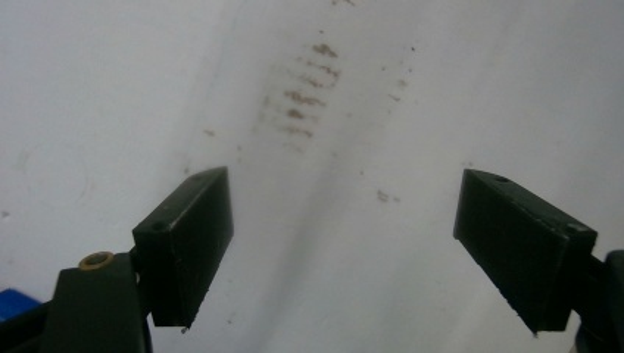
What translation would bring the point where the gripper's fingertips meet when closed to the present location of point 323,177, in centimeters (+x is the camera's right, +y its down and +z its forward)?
(-0.2, -0.7, 10.2)

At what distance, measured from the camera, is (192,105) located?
0.713 ft

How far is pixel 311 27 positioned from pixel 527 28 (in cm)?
13.3

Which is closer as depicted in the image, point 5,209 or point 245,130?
point 245,130

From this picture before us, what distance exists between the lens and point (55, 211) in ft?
0.78

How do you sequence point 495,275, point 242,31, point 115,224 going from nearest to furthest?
point 495,275
point 242,31
point 115,224

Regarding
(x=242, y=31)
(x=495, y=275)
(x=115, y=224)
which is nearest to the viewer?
(x=495, y=275)

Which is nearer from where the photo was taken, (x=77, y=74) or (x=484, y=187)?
(x=484, y=187)

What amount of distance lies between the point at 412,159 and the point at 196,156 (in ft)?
0.48

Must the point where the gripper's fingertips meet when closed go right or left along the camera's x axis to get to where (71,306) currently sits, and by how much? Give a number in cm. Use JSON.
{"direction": "left", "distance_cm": 5.1}

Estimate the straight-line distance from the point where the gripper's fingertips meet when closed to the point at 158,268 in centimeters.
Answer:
6.3

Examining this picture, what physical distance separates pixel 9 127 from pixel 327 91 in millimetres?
232

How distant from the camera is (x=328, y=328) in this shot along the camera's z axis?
0.750 ft

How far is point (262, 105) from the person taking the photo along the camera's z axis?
0.21 meters

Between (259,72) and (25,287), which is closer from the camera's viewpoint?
(259,72)

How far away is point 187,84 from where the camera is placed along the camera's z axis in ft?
0.71

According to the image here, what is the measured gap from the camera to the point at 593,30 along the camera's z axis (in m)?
0.19

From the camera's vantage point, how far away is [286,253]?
0.736ft

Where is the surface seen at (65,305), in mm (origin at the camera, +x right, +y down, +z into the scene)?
(-43, 22, 55)

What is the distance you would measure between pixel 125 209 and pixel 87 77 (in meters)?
0.10

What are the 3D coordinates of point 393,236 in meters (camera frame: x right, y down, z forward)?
(0.055, 0.040, 0.216)

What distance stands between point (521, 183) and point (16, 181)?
357 millimetres

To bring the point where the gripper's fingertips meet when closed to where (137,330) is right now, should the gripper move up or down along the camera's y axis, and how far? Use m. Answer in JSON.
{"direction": "down", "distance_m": 0.017}

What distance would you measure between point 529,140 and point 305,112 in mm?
144

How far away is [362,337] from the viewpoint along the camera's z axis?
0.745 ft

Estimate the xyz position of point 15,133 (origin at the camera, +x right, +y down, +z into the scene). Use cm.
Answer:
(-21.7, -3.2, 23.2)

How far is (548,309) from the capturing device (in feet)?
0.23
